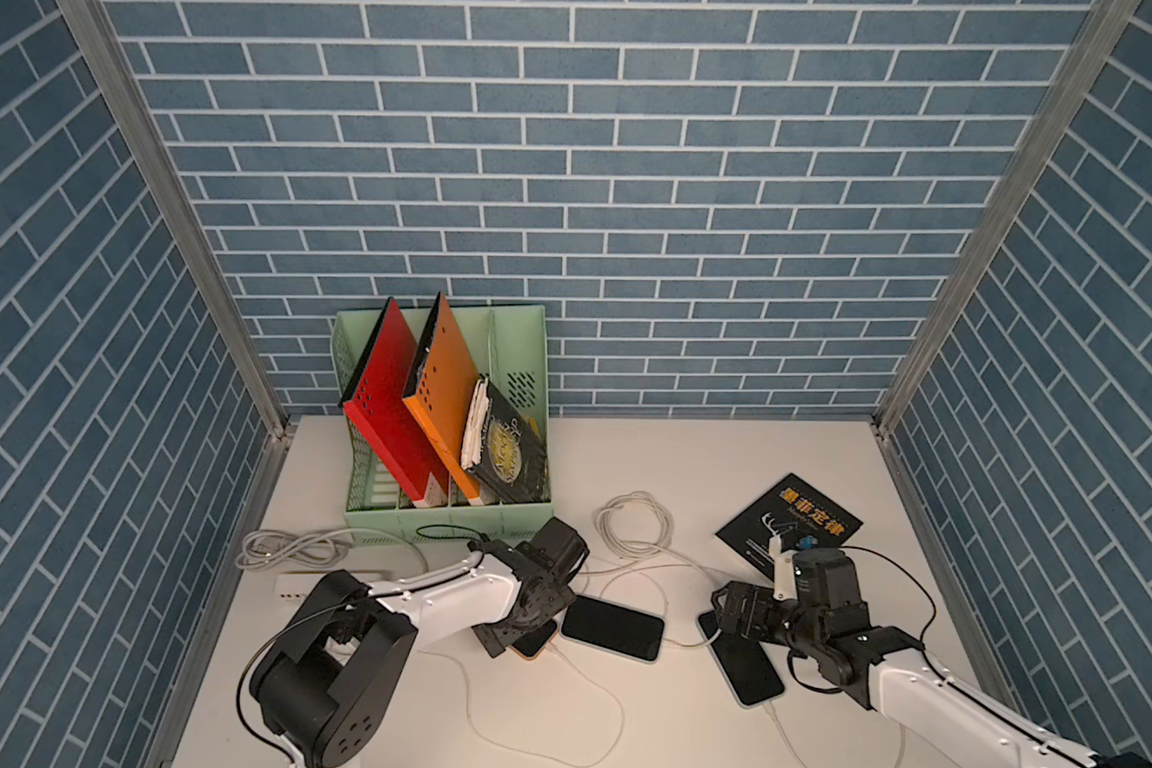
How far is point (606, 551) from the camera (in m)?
1.048
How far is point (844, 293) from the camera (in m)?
1.060
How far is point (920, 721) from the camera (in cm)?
56.5
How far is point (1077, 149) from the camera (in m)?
0.824
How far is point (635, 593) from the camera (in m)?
1.003
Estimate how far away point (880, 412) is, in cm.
126.0
